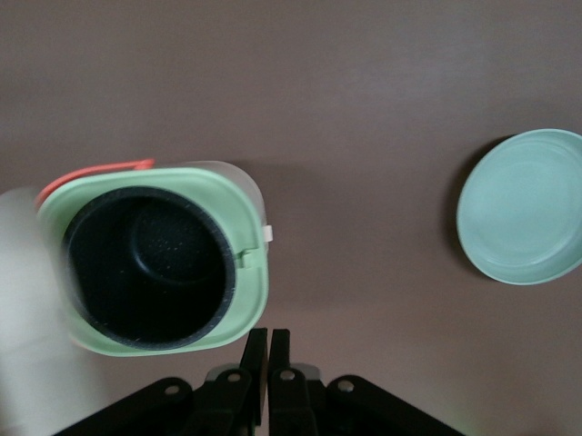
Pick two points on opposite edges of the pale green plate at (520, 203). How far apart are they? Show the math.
True span ~ 19.4 cm
Edges: (519, 134), (519, 283)
Span in pixels = 283 - 134 = 149 px
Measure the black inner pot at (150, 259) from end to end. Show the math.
True span ~ 12.8 cm
Edges: (70, 277), (233, 258)
Span in pixels = sqrt((233 - 70)**2 + (277 - 258)**2) = 164 px
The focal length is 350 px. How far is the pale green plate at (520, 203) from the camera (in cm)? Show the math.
Distance = focal length * true span / span in pixels = 350 * 19.4 / 149 = 45.6 cm
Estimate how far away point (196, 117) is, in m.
0.417
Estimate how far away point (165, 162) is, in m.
0.428
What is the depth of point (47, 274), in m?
0.268
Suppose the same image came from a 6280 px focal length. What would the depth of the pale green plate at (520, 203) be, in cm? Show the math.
Distance = focal length * true span / span in pixels = 6280 * 19.4 / 149 = 817.7 cm
